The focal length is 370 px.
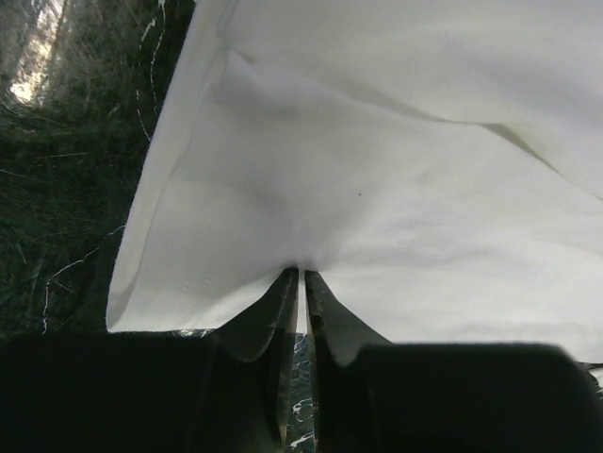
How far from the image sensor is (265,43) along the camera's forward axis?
0.086 metres

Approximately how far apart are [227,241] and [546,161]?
0.117 m

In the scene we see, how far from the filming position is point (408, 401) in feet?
0.103

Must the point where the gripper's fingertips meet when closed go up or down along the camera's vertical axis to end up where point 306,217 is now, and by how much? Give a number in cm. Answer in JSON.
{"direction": "up", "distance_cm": 2.4}

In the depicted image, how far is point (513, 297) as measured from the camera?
0.636ft

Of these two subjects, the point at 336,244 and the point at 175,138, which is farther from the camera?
the point at 336,244

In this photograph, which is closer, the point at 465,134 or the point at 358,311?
the point at 465,134

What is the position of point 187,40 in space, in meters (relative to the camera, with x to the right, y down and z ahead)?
(-0.027, -0.044, 0.084)

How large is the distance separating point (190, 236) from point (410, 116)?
79mm

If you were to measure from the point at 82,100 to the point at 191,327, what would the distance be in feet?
0.311

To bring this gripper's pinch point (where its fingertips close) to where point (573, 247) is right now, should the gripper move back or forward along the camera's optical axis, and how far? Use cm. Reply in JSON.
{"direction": "forward", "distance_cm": 2.5}

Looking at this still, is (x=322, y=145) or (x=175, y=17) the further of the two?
(x=322, y=145)

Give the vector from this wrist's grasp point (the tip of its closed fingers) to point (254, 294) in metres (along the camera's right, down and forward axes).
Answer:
(-0.018, 0.007, 0.000)

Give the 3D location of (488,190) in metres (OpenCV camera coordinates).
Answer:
(0.068, -0.015, 0.134)

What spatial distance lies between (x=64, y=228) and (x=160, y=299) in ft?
0.133

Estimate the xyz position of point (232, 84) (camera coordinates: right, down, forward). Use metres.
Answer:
(-0.018, -0.037, 0.092)

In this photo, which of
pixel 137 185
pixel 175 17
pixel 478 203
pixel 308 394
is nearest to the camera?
pixel 175 17

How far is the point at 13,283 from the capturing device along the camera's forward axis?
0.409 feet

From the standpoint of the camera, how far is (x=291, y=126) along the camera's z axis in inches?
4.09

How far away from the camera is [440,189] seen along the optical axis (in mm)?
130

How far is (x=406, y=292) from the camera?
0.169 m

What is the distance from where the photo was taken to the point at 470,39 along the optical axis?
91mm

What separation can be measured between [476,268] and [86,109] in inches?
6.36

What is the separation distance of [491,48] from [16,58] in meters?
0.113

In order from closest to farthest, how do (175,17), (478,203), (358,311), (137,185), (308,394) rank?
(175,17)
(137,185)
(478,203)
(358,311)
(308,394)

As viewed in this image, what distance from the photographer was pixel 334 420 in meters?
0.061

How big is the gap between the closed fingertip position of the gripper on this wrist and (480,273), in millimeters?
88
